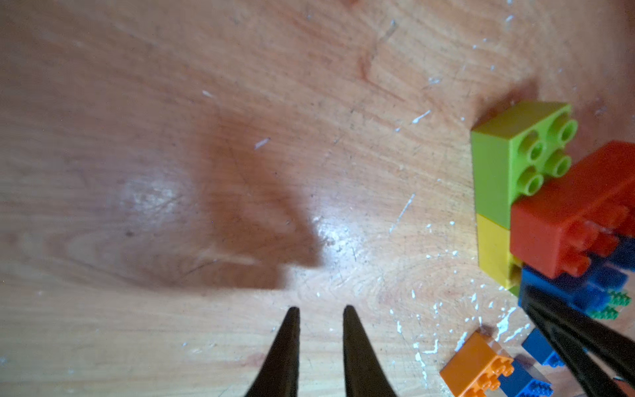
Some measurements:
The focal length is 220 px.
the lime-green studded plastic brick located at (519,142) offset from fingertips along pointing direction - 3 cm
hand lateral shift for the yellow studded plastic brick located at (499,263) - right 11 cm
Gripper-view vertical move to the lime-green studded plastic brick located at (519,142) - up
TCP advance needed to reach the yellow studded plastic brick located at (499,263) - 4 cm
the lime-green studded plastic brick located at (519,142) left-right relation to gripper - right
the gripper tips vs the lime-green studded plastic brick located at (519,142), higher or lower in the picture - lower
